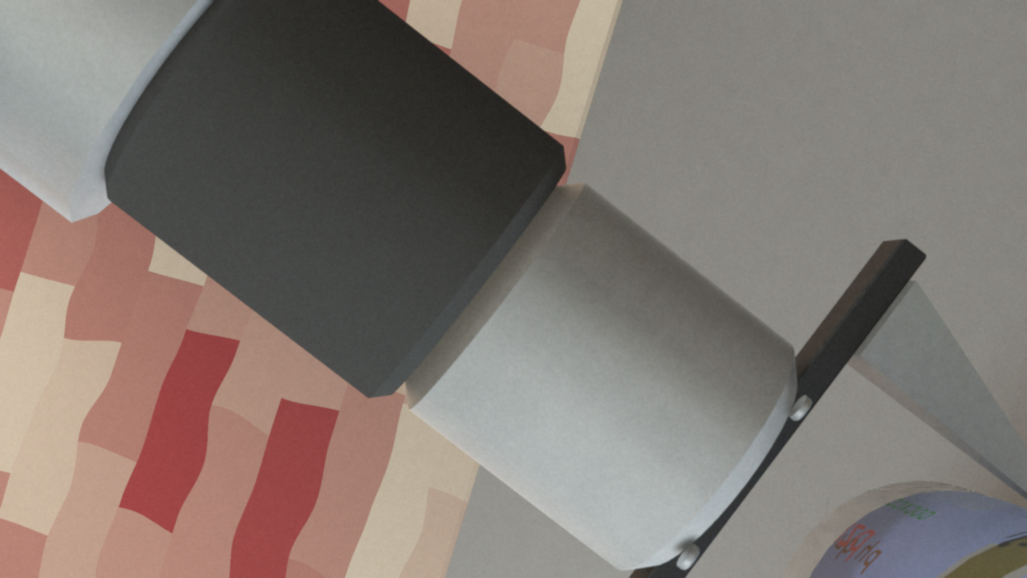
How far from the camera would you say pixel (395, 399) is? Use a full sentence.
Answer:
The range from the camera to pixel (395, 399) is 25.4 inches.
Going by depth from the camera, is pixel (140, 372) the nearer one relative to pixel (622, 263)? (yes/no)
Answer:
No.
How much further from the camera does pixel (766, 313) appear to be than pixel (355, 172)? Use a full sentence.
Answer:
The extra depth of pixel (766, 313) over pixel (355, 172) is 51.5 inches.
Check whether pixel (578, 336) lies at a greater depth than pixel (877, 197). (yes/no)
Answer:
No.
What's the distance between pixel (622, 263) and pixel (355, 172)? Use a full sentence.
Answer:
From pixel (622, 263) to pixel (355, 172) it is 2.0 inches.
